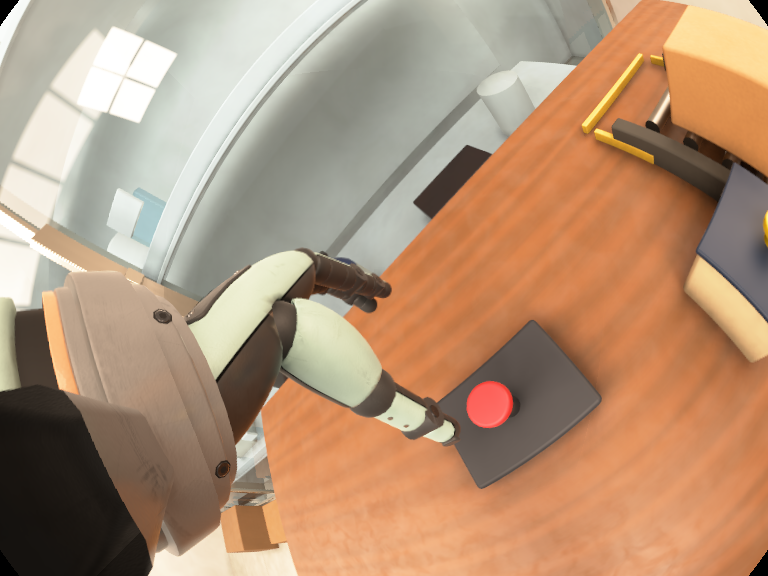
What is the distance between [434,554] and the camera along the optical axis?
265 mm

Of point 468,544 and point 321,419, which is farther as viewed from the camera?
point 321,419

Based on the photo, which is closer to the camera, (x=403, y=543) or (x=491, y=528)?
(x=491, y=528)

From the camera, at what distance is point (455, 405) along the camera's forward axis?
0.32 meters

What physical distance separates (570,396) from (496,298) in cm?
18.7

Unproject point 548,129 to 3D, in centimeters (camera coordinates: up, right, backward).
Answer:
(30.7, 31.9, -41.7)

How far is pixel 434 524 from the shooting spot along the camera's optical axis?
0.958ft

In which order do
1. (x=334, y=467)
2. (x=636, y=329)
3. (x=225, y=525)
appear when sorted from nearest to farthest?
1. (x=636, y=329)
2. (x=334, y=467)
3. (x=225, y=525)

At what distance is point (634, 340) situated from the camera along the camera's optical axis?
0.23 metres

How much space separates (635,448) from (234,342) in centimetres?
36.6

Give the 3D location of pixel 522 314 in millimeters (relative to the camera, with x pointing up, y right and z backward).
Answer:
(-36, 188, -348)

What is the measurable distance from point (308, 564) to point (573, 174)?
0.91 m

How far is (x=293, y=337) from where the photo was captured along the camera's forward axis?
0.07m

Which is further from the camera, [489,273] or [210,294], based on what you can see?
[489,273]

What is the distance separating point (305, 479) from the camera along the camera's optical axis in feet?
1.63

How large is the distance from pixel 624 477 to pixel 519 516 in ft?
0.44

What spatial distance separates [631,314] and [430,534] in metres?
0.40

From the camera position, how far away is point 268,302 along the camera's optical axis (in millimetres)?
74

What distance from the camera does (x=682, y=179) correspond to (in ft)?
0.70

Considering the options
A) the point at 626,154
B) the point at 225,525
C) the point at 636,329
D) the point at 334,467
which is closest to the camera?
the point at 636,329

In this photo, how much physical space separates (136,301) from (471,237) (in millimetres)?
477

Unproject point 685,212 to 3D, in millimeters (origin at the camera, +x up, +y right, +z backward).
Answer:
(101, 402, -206)

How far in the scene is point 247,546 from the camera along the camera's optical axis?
129.0cm
